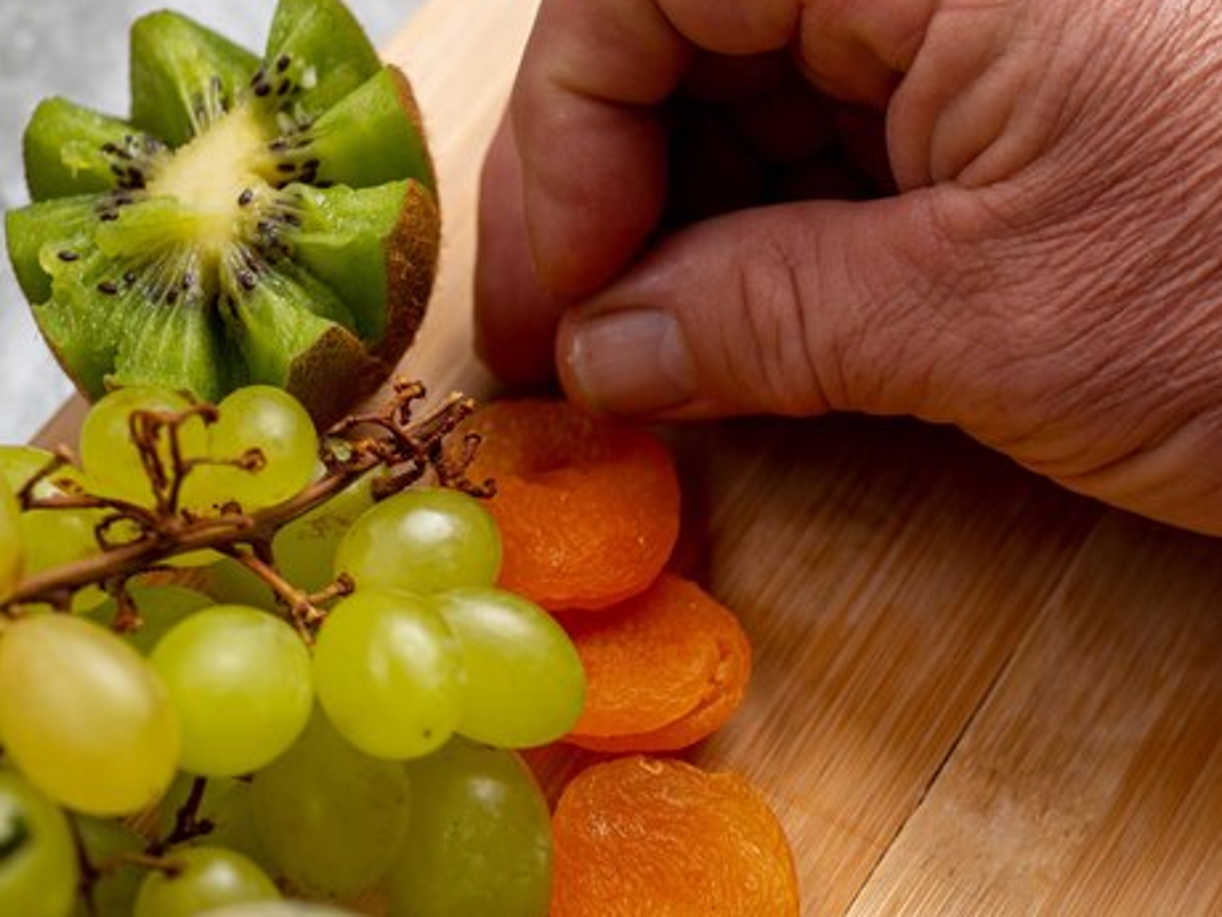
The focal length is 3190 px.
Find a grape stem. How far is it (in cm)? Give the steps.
Pixel: (253, 527)
Edges: (3, 602), (471, 437)
Size in the image = sqrt((471 - 3)^2 + (602 - 437)^2) = 496 px
Actual size ≈ 5.3 cm
Depth = focal length * actual size / size in the image = 3190 * 5.3 / 496 = 34.1 cm
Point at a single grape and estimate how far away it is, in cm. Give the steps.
Pixel: (83, 713)
Edges: (6, 628), (155, 798)
Size in the image = sqrt((155 - 6)^2 + (798 - 628)^2) = 226 px
Actual size ≈ 2.1 cm
Depth = focal length * actual size / size in the image = 3190 * 2.1 / 226 = 29.6 cm
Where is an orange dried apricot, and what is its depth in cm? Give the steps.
Pixel: (577, 501)
Edges: (506, 402), (638, 591)
Size in the image = sqrt((638 - 506)^2 + (591 - 402)^2) = 231 px
Actual size ≈ 2.7 cm
Depth = focal length * actual size / size in the image = 3190 * 2.7 / 231 = 37.3 cm
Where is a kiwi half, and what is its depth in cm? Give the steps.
Pixel: (235, 216)
Edges: (27, 291), (426, 147)
Size in the image = sqrt((426 - 27)^2 + (291 - 147)^2) = 424 px
Actual size ≈ 5.0 cm
Depth = focal length * actual size / size in the image = 3190 * 5.0 / 424 = 37.6 cm
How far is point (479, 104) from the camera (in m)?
0.430
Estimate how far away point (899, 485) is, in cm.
39.9
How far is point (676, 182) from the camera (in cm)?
40.6
